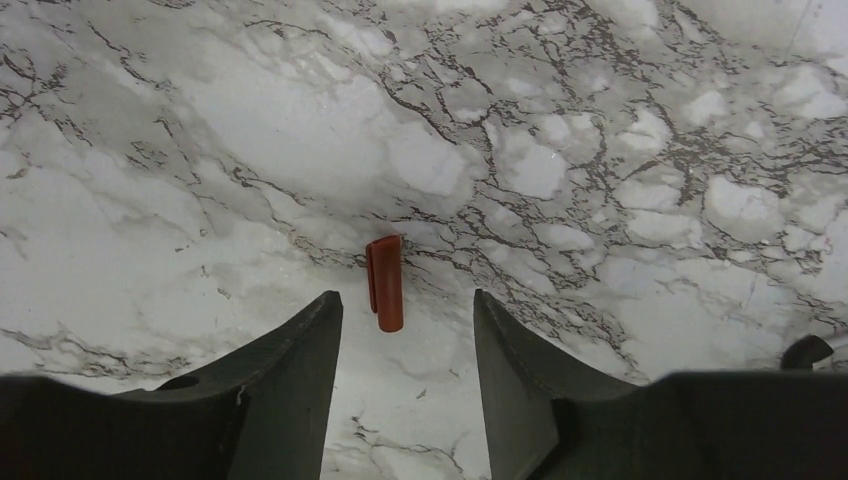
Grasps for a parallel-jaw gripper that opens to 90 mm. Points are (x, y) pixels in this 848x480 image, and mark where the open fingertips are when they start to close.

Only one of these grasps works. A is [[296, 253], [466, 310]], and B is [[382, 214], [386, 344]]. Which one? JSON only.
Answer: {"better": "B", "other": "slips"}

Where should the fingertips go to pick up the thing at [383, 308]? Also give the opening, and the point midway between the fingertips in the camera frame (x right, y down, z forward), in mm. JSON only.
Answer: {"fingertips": [[380, 196], [390, 357]], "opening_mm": 75, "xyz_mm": [-18, 16, 187]}

